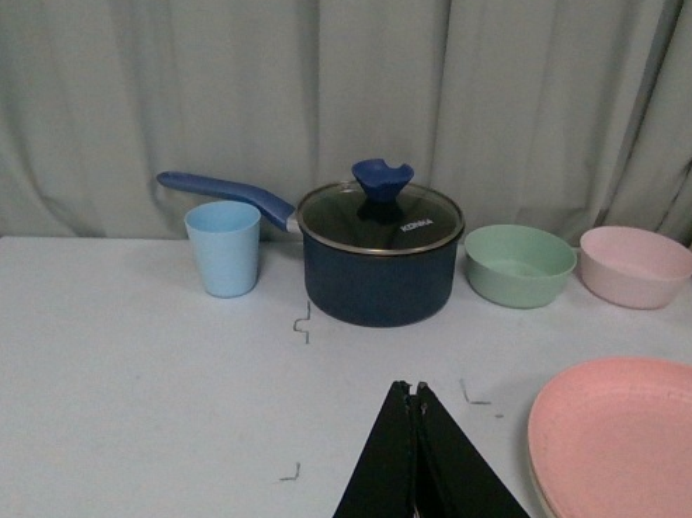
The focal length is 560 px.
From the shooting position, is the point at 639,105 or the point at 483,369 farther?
the point at 639,105

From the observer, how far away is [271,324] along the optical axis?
0.560m

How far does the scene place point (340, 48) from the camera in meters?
0.551

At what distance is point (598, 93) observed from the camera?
1.929 ft

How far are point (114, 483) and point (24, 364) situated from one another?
180 mm

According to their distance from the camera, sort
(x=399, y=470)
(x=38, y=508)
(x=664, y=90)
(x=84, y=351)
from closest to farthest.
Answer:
(x=399, y=470), (x=38, y=508), (x=84, y=351), (x=664, y=90)

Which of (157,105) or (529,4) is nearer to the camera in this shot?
(529,4)

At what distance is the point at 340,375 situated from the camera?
1.627 feet

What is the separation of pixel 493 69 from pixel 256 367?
37.1 centimetres

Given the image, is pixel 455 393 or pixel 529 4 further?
pixel 529 4

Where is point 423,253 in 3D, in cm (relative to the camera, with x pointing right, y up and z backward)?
(7.1, 0.5, -51.5)

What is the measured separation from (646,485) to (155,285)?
0.496m

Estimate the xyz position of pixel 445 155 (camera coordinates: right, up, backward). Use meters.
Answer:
(0.109, 0.113, -0.613)

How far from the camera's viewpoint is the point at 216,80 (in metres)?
0.572

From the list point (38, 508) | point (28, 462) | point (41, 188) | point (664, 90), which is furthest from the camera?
point (41, 188)

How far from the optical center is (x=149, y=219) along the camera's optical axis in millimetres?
676

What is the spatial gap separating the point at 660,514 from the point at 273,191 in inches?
18.75

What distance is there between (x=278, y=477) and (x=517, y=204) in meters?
0.417

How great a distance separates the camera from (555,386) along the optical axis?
1.439 ft

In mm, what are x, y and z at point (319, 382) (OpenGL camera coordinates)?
(-23, -108, -488)

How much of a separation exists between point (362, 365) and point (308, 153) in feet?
0.813

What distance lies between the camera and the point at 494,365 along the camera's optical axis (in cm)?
51.3

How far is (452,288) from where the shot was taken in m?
0.635
